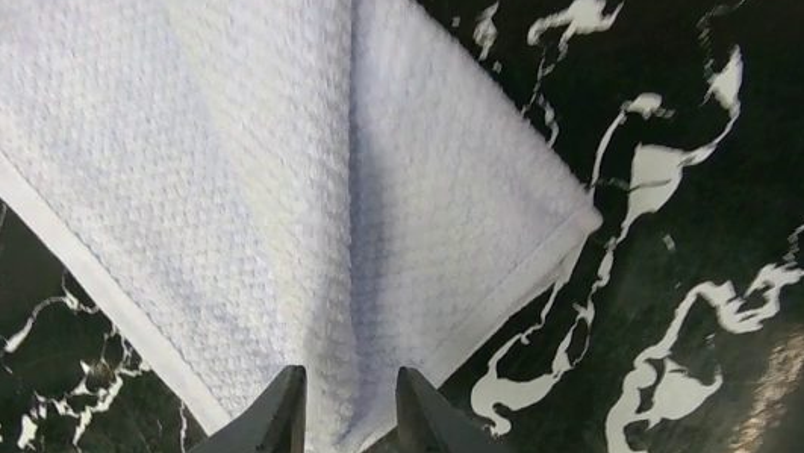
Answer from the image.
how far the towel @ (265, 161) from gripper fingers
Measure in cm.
6.7 centimetres
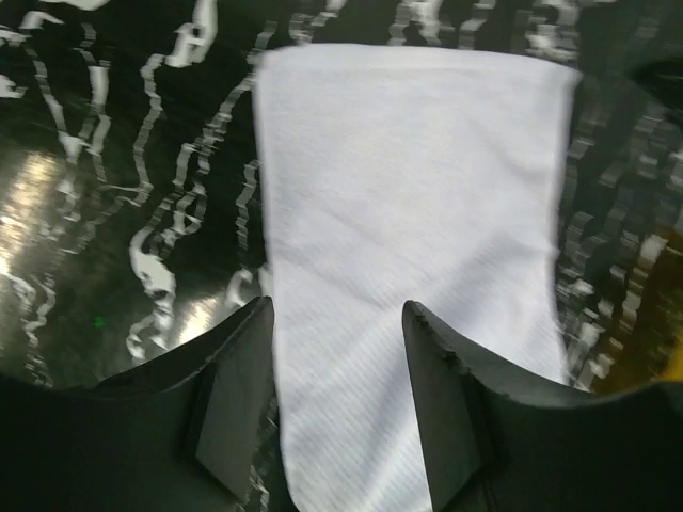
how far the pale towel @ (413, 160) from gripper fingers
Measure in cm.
15.4 centimetres
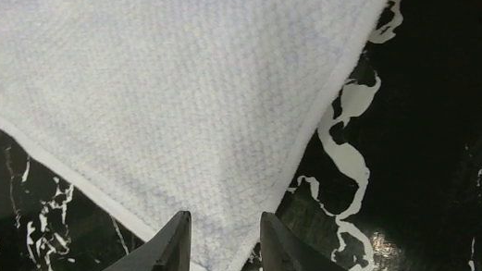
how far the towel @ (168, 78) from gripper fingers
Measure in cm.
7.9 centimetres
